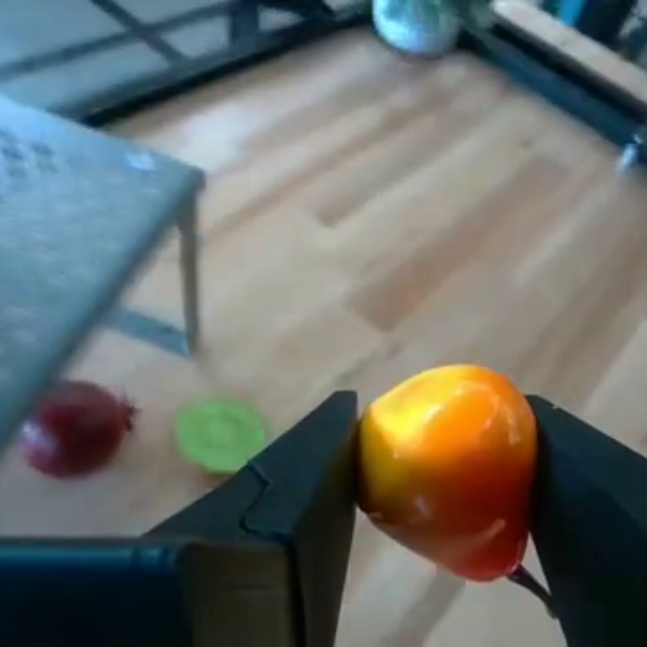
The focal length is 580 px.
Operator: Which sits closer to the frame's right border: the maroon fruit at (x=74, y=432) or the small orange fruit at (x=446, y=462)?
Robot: The small orange fruit.
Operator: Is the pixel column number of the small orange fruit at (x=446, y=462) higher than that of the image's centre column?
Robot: Yes.
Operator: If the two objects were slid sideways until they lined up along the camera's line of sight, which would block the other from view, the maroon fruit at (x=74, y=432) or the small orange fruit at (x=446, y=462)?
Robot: The small orange fruit.
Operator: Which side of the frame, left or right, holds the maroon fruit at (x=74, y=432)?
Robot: Left.
